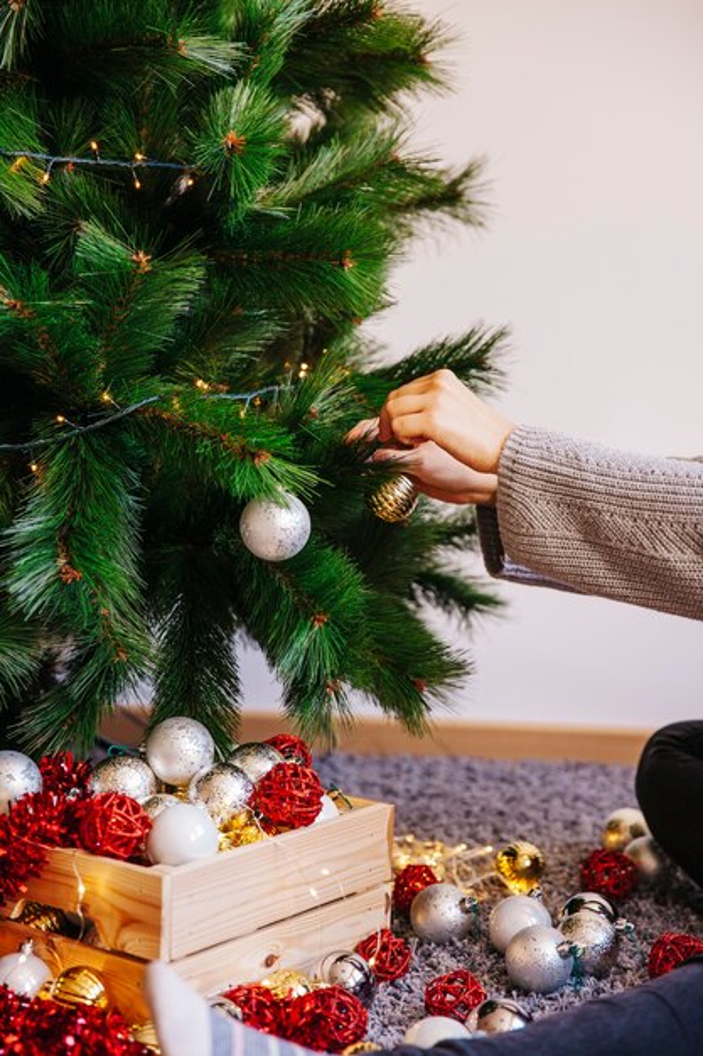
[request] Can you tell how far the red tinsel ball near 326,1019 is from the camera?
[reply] 4.8 ft
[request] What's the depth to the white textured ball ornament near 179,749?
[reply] 5.3 ft
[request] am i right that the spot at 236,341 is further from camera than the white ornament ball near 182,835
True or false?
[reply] true
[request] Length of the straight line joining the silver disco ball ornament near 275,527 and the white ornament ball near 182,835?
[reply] 0.9 ft
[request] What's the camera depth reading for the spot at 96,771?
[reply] 5.2 ft
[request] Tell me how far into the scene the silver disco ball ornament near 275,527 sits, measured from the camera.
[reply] 5.2 ft
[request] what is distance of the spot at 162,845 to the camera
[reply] 4.9 ft
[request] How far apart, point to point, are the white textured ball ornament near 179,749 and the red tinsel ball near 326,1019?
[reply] 0.9 ft
